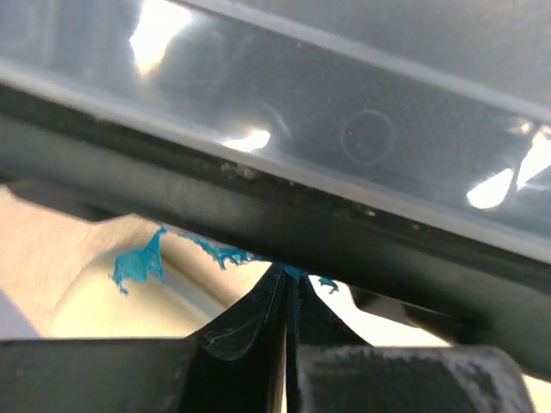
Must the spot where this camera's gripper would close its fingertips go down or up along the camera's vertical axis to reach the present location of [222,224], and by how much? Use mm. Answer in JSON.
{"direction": "up", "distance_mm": 20}

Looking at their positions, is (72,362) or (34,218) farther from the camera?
(34,218)

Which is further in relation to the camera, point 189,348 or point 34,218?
point 34,218

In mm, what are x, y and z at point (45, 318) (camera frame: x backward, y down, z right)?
(-295, 85, -174)

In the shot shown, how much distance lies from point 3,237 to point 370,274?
0.288 metres

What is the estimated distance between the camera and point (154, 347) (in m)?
0.034

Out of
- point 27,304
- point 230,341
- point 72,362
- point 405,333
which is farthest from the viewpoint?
point 27,304

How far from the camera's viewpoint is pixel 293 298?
0.334 feet

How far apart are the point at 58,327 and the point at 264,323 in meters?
0.251

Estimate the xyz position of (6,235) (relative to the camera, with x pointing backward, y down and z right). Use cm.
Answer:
(-28.2, 2.1, -19.2)

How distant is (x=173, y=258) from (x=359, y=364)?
9.95 inches

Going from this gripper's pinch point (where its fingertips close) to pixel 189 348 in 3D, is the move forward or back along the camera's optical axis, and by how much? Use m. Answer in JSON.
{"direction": "back", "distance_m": 0.112}

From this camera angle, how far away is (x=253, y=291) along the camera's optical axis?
4.25 inches

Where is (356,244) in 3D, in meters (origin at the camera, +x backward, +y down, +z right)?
(-0.095, 0.010, 0.021)

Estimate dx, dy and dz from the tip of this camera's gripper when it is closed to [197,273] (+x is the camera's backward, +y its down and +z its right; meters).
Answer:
(-0.123, 0.023, -0.061)

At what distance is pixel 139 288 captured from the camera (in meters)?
0.266

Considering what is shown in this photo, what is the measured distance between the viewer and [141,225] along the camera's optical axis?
10.54 inches

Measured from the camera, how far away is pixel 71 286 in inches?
11.02

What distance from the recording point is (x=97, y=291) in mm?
266

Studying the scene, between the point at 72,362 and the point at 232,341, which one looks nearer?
the point at 72,362

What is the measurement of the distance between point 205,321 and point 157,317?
3.2cm

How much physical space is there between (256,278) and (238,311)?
0.581 feet

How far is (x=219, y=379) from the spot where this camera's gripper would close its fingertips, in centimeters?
10.5

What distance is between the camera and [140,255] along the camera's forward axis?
27.0 cm

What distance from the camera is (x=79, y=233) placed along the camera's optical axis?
27.5 centimetres

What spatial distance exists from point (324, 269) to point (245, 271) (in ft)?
0.574

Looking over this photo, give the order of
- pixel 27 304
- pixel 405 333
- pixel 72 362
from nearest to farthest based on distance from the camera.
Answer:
pixel 72 362, pixel 405 333, pixel 27 304
